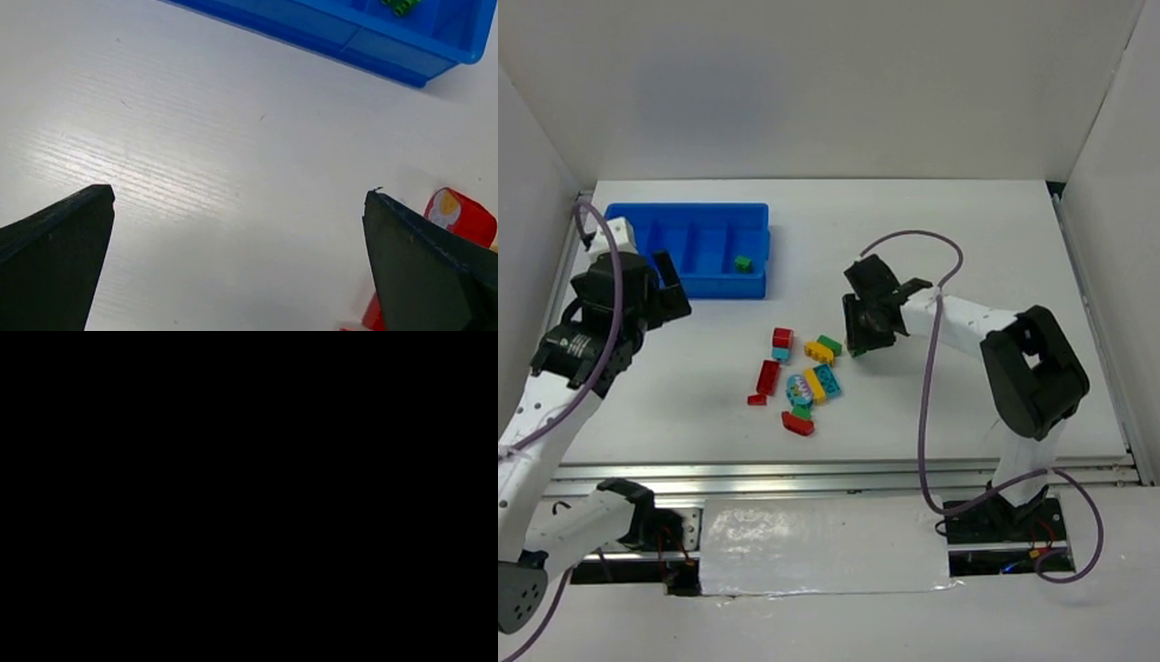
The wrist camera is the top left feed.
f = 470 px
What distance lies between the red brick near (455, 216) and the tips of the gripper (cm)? 26.5 centimetres.
